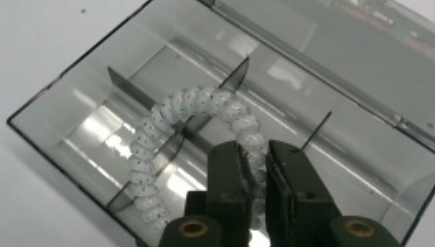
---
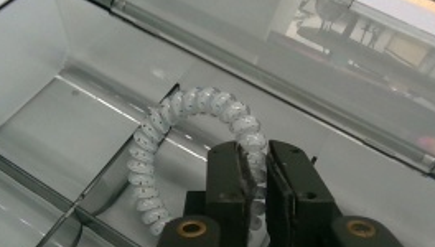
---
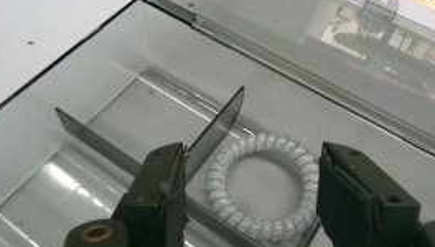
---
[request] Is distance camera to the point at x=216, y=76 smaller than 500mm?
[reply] Yes
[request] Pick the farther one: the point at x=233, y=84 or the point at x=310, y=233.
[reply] The point at x=233, y=84
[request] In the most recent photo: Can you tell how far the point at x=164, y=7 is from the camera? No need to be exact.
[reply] Roughly 170mm
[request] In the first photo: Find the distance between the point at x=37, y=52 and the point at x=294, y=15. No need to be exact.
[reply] Roughly 183mm
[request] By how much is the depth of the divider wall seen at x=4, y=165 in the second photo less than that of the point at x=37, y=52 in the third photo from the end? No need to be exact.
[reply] 131mm
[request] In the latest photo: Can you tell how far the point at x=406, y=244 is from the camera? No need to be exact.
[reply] Roughly 68mm
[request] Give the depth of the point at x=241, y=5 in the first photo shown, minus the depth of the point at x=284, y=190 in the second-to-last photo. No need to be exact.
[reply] 185mm
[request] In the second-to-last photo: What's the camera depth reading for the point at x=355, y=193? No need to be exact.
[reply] Roughly 146mm
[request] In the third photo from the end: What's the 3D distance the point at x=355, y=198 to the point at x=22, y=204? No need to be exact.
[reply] Roughly 192mm
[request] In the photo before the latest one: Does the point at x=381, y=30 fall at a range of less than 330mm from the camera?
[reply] Yes
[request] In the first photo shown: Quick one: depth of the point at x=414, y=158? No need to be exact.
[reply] Roughly 213mm
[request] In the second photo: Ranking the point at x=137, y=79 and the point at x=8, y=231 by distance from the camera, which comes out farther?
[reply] The point at x=137, y=79
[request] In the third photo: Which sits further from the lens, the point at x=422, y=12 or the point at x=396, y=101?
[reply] The point at x=422, y=12
